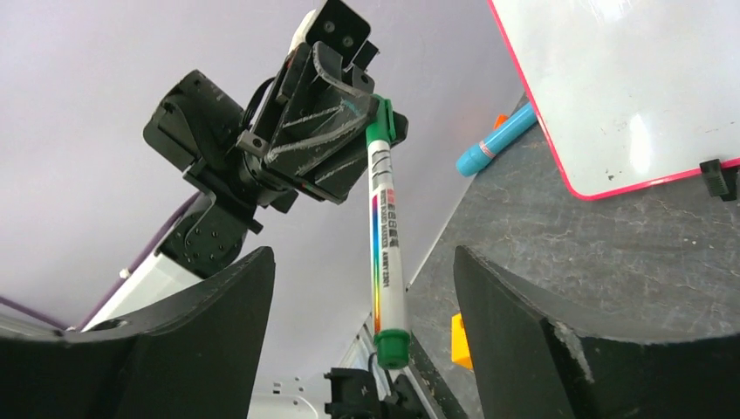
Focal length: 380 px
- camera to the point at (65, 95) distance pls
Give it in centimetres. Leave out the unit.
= 58.6
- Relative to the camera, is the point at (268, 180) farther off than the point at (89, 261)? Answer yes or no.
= No.
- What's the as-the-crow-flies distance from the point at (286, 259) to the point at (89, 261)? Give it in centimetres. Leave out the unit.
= 33.7
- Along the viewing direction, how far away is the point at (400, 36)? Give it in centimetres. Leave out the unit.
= 69.7
